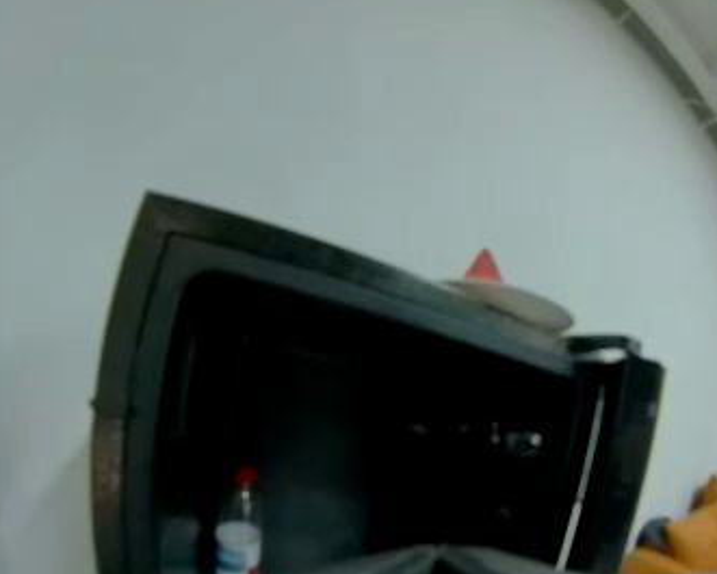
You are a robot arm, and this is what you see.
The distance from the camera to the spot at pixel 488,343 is 8.4 inches.
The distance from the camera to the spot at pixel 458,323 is 8.2 inches.
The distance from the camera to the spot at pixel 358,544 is 16.7 inches.
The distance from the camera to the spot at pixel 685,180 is 40.1 inches.
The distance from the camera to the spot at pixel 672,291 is 33.3 inches.
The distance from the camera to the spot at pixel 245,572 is 12.9 inches.
